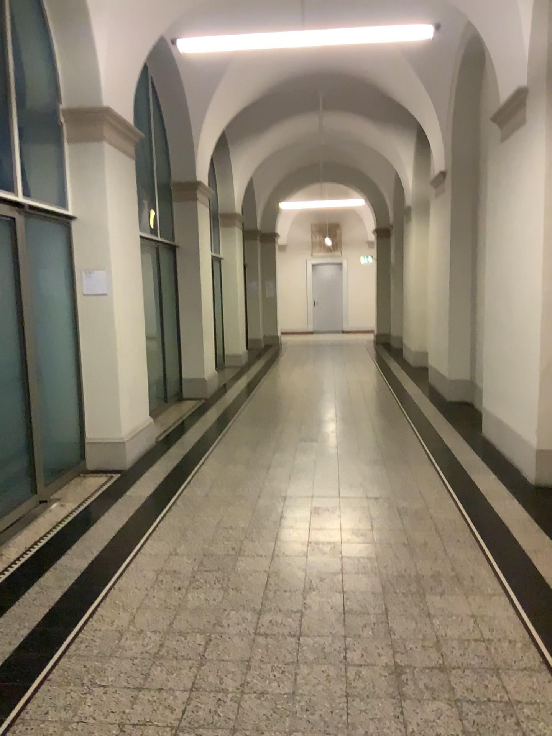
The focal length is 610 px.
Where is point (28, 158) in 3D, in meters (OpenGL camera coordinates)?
(-1.81, 1.48, -4.50)

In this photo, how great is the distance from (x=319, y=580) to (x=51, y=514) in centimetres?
203

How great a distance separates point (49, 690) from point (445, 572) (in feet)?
6.53

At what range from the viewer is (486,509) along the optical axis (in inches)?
161

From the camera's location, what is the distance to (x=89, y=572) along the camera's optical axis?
3.37 m

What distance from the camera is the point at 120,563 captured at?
136 inches

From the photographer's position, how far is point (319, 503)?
14.3ft

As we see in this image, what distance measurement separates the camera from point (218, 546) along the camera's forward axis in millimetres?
3660

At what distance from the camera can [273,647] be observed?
8.64 ft

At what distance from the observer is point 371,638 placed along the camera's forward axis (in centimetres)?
267

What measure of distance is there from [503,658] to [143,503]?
271 cm

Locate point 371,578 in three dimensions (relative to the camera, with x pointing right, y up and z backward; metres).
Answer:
(0.50, -1.14, -3.21)

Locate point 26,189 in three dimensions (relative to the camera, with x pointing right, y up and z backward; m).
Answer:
(-1.81, 1.24, -4.45)

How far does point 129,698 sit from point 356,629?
3.31 ft

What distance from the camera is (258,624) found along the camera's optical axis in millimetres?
2811

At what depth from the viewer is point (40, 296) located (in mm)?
4809

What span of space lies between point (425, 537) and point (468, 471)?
1.34 m
